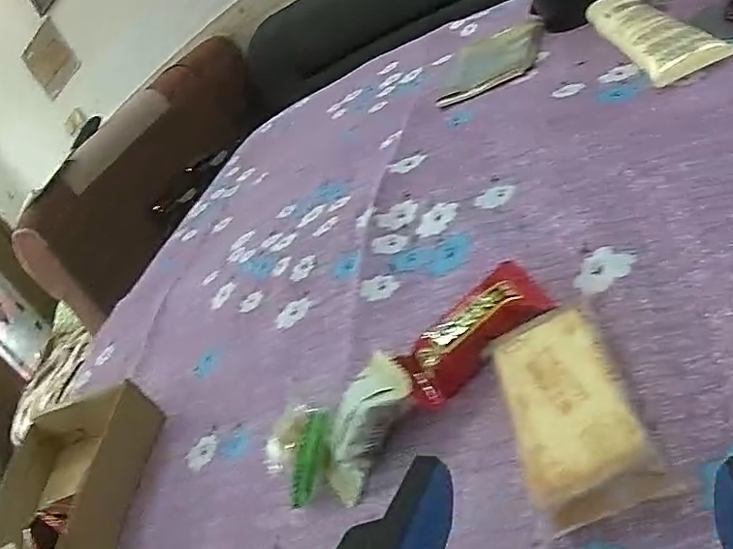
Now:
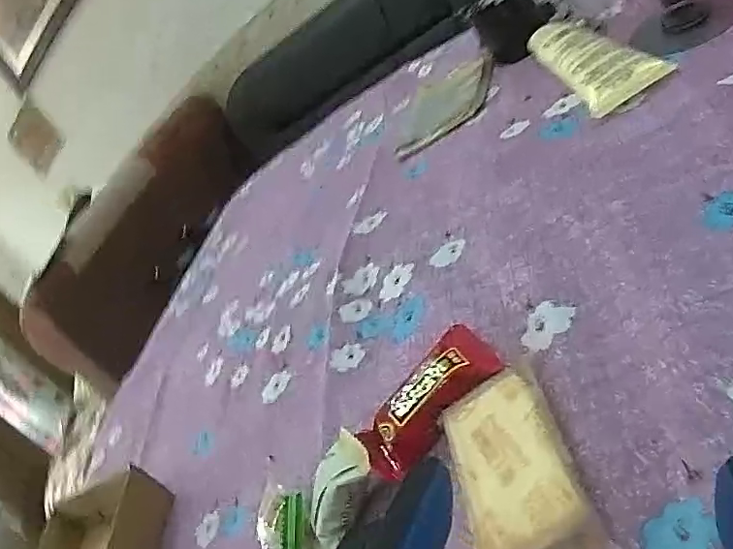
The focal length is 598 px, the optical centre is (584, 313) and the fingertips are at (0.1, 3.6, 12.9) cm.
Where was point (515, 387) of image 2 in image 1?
[573, 323]
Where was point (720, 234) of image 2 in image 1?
out of view
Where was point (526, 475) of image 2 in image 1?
[584, 407]
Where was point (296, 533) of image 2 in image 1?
[314, 455]
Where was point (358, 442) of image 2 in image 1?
[395, 366]
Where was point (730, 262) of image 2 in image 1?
out of view
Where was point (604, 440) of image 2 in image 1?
[665, 381]
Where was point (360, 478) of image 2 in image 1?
[394, 402]
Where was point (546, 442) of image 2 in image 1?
[606, 377]
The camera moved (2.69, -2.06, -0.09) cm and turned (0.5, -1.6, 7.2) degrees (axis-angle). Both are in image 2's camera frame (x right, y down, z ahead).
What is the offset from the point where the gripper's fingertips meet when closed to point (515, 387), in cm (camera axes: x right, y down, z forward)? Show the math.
In image 1: (573, 323)
Lens distortion: small
Corrected for the turn = (573, 323) rotated by (-0.5, 1.6, -7.2) degrees = (591, 328)
Disparity in x = 591 − 515 = 76 px
Pixels from centre = 591 − 584 = 7 px
Depth = (focal length × move right − pixels from centre × move ahead) ÷ disparity = (598 × 2.69 − 7 × (-0.09)) ÷ 76 = (1608.62 − (-0.63)) ÷ 76 = 1609.25 ÷ 76 = 21.2 cm
Right of the camera = (x − centre x) × depth ÷ focal length = (515 − 584) × 21.2 ÷ 598 = -2.4 cm
Down from the camera = (y − centre y) × depth ÷ focal length = (387 − 313) × 21.2 ÷ 598 = 2.6 cm
Offset = (right, down, depth) − fingertips = (-2.4, 2.6, 21.2) − (0.1, 3.6, 12.9) = (-2.5, -1.0, 8.3) cm
Is that point where the fingertips would close? no
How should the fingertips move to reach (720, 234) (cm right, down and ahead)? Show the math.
In image 1: out of view, so can't triangulate
Depth ≈ 21.2 cm
Right of the camera = (x − centre x) × depth ÷ focal length = (720 − 584) × 21.2 ÷ 598 = 4.8 cm
Down from the camera = (y − centre y) × depth ÷ focal length = (234 − 313) × 21.2 ÷ 598 = -2.8 cm
Offset = (right, down, depth) − fingertips = (4.8, -2.8, 21.2) − (0.1, 3.6, 12.9) = (4.7, -6.4, 8.3) cm
Is that point where the fingertips would close? no
